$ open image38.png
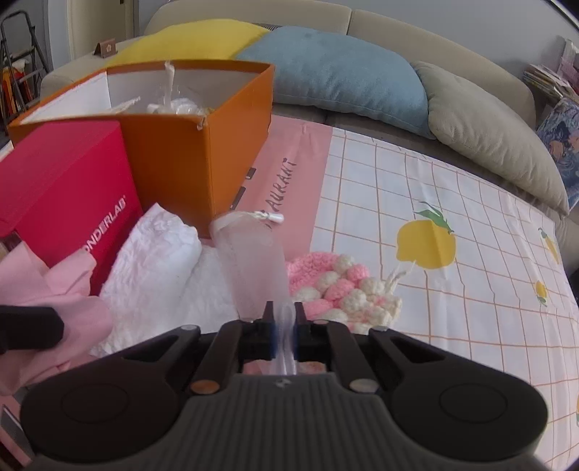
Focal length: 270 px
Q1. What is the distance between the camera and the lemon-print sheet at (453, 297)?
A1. 9 in

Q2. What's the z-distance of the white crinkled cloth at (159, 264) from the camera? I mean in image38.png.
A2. 7 in

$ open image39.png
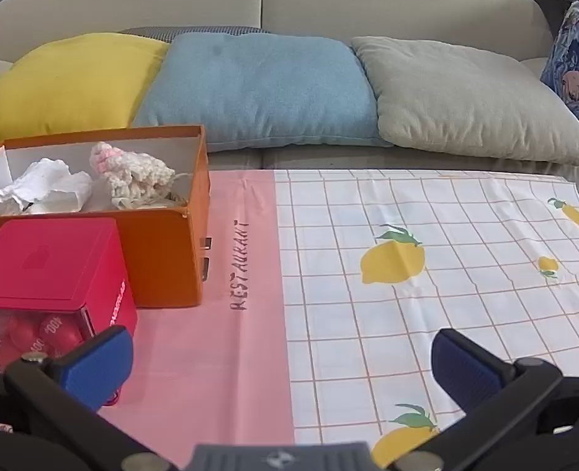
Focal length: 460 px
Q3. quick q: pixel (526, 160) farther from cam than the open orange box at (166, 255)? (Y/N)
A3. Y

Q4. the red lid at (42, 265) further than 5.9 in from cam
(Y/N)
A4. Y

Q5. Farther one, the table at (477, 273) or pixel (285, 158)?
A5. pixel (285, 158)

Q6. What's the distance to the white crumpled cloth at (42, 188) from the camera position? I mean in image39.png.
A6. 18 in

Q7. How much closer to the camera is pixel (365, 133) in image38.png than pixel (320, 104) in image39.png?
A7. 10 in

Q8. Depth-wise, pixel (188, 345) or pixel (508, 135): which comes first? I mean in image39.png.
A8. pixel (188, 345)

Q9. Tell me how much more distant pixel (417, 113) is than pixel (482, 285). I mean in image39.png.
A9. 9 in

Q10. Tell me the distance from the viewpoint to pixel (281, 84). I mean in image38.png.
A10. 17 in

